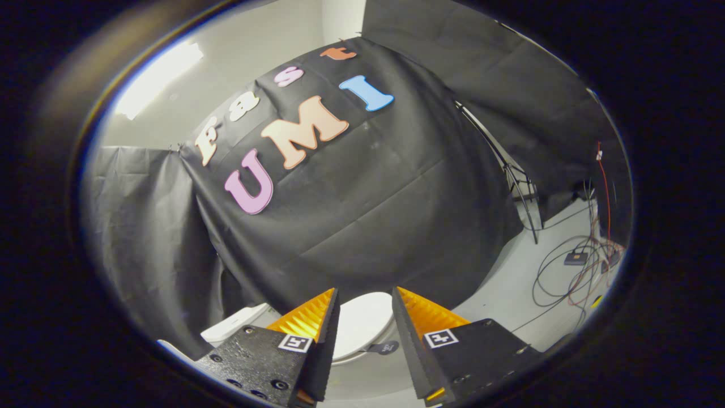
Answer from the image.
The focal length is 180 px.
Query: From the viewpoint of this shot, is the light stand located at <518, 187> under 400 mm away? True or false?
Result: false
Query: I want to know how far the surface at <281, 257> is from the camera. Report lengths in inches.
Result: Approximately 30 in.
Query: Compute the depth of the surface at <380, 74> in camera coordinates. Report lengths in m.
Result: Roughly 0.76 m.
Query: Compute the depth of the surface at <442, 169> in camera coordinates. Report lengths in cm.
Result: Its depth is about 71 cm.
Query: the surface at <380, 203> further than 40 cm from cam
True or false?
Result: true
